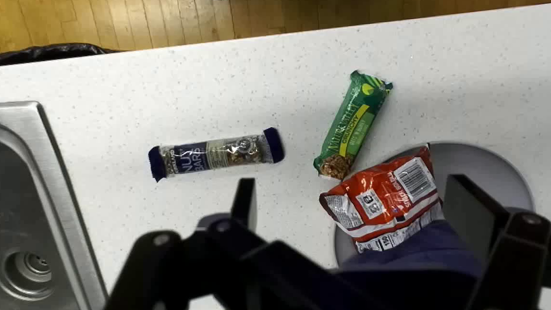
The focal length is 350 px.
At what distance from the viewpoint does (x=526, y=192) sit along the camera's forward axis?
1.475 feet

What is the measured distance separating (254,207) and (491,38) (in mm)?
389

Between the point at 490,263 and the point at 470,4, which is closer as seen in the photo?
the point at 490,263

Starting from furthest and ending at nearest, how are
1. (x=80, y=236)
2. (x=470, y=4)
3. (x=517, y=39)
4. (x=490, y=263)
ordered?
1. (x=470, y=4)
2. (x=80, y=236)
3. (x=517, y=39)
4. (x=490, y=263)

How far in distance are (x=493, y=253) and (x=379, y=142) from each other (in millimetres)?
349

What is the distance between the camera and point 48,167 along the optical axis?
1.465ft

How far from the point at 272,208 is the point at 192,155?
0.124 meters

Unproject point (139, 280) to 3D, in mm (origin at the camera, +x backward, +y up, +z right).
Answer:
(-92, -33, -35)

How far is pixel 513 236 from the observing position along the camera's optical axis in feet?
0.332

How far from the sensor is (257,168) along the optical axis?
1.466ft

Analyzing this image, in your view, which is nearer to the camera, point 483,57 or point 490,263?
point 490,263

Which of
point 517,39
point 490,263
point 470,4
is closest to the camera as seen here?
point 490,263

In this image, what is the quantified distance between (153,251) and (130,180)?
38.2cm

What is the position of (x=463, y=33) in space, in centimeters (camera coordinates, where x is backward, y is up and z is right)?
(-39.2, 13.7, 21.2)

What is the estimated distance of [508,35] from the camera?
1.287 ft

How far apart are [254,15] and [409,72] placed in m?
1.015

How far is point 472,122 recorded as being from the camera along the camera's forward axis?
42.3 centimetres

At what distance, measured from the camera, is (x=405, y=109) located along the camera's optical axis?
0.420 metres

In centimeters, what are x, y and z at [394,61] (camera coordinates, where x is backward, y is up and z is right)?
(-40.3, 10.8, 13.7)

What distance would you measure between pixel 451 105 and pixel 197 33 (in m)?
1.110

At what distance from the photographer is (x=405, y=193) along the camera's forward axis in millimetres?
377

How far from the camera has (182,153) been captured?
1.397 ft

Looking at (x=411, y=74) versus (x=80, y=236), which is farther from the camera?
(x=80, y=236)
